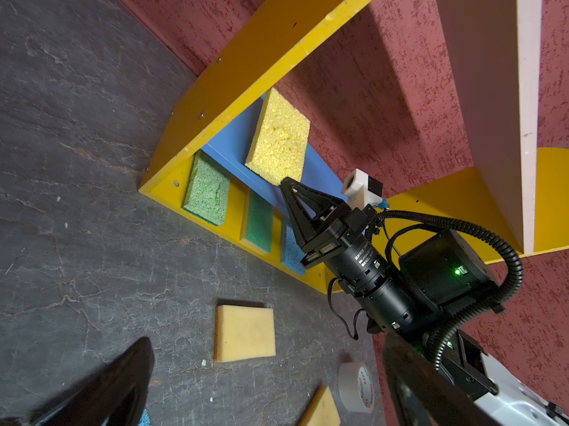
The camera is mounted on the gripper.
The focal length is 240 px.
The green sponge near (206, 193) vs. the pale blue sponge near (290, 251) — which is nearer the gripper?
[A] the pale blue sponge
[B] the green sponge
[B] the green sponge
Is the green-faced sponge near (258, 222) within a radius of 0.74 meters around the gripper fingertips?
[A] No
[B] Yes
[B] Yes
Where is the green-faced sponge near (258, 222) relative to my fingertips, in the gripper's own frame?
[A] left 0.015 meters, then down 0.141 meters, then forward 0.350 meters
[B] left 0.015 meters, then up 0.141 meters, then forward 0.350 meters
[A] left 0.015 meters, then down 0.141 meters, then forward 0.350 meters
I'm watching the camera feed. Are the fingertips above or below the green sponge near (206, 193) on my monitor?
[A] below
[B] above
[A] below
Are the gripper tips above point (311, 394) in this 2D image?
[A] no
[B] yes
[B] yes
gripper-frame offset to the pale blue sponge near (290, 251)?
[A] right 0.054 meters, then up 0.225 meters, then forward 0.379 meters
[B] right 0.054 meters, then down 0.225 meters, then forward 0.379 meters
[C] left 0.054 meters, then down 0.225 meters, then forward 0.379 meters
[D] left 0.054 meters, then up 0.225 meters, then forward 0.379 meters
[B] right 0.054 meters, then down 0.225 meters, then forward 0.379 meters
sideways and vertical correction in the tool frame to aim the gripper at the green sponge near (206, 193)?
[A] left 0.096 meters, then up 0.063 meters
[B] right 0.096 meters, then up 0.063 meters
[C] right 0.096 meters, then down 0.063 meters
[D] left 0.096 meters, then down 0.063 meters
[D] left 0.096 meters, then down 0.063 meters
